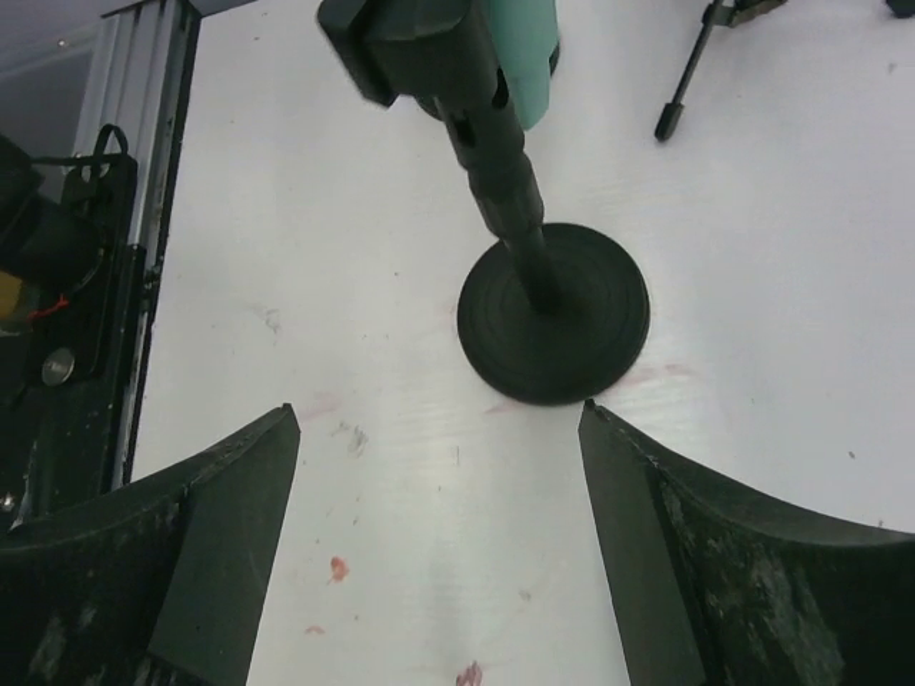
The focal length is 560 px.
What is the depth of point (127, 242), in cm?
45.2
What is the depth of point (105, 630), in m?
0.07
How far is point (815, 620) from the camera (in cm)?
5.5
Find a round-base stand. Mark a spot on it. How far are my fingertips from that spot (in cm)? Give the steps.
Where the fingertips would meet: at (438, 420), depth ≈ 14.9 cm
Round-base stand: at (564, 356), depth ≈ 30.8 cm
Forward = object depth - fingertip depth = 30.8 - 14.9 = 15.9 cm
Right of the fingertips ≈ 6.2 cm
Down from the fingertips ≈ -1.4 cm
Distance = √(forward² + right² + down²) = √(15.9² + 6.2² + (-1.4)²) = 17.1 cm
